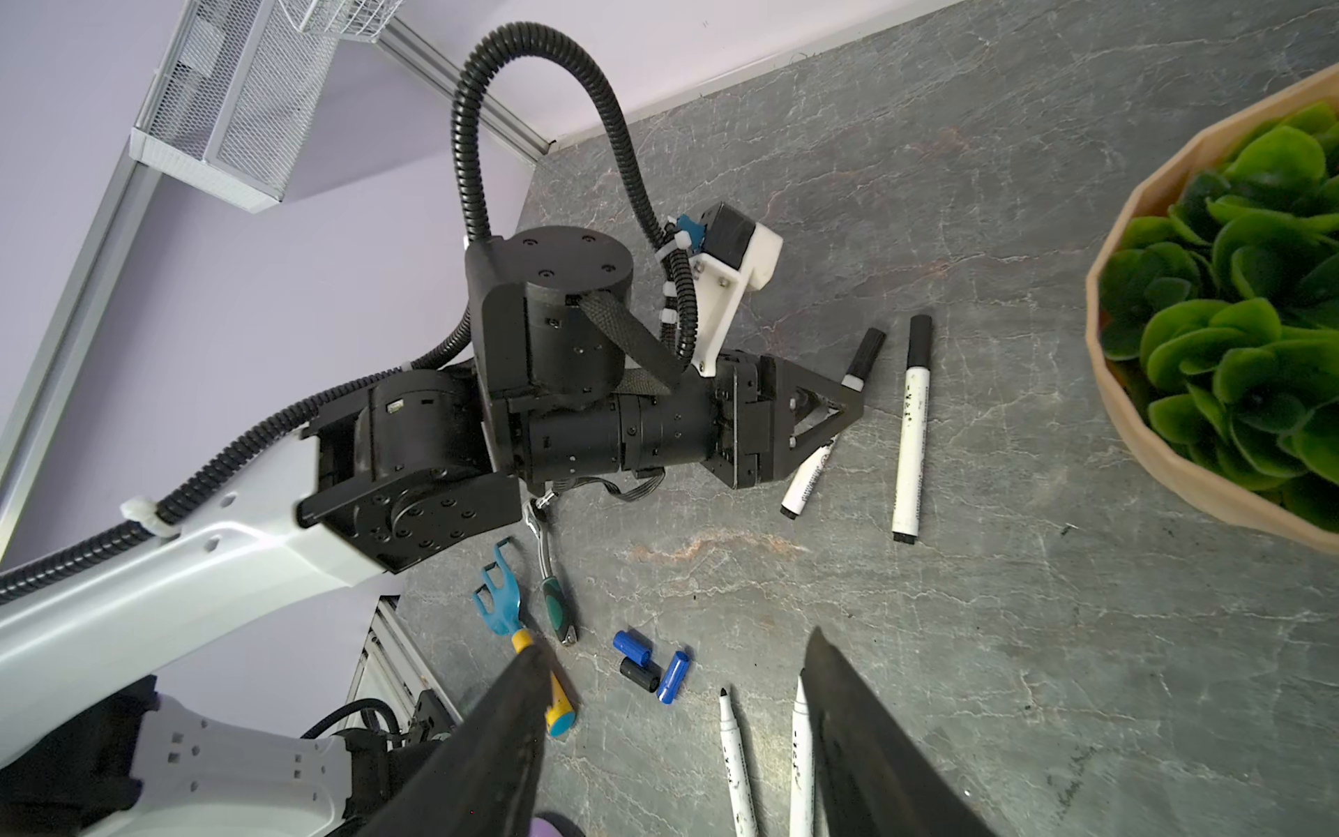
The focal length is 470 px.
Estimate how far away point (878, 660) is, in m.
0.28
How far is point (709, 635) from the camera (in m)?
0.36
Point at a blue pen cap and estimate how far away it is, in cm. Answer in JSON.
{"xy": [676, 672], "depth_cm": 35.9}
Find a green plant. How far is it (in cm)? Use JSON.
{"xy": [1220, 277], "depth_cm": 14.2}
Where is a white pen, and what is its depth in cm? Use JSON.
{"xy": [732, 742], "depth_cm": 31.7}
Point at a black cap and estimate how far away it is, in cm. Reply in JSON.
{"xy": [918, 344], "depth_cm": 30.2}
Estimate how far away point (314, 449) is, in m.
0.20
